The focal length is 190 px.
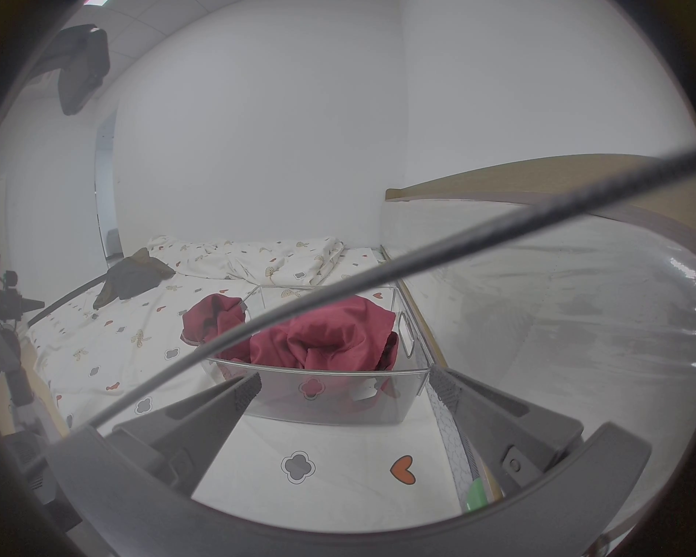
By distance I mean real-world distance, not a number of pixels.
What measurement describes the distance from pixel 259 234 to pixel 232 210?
287 mm

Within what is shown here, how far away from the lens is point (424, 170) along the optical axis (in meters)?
0.836

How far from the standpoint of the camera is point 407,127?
1064 mm

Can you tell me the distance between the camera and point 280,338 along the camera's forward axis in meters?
0.284

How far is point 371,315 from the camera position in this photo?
1.145 ft

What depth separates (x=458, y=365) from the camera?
0.284m

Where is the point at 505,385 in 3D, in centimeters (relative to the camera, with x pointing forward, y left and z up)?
(17.0, -19.1, -12.9)

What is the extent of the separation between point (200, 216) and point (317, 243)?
1035mm

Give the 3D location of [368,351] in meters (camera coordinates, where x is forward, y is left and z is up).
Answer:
(0.248, -0.028, -0.100)

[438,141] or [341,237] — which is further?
[341,237]

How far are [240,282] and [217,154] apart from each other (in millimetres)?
1113

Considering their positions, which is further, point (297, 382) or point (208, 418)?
point (297, 382)

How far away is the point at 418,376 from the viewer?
19.5 cm

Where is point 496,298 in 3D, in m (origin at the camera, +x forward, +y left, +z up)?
(0.209, -0.193, -0.026)

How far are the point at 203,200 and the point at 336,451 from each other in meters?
1.739

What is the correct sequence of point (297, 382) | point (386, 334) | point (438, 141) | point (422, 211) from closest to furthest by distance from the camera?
point (297, 382), point (386, 334), point (422, 211), point (438, 141)

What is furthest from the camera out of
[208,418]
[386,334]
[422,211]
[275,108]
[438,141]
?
[275,108]

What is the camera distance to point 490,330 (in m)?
0.215

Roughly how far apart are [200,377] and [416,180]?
4.029ft

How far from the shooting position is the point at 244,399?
0.075 meters

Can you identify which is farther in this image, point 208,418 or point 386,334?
point 386,334

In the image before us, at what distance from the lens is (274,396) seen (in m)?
0.222
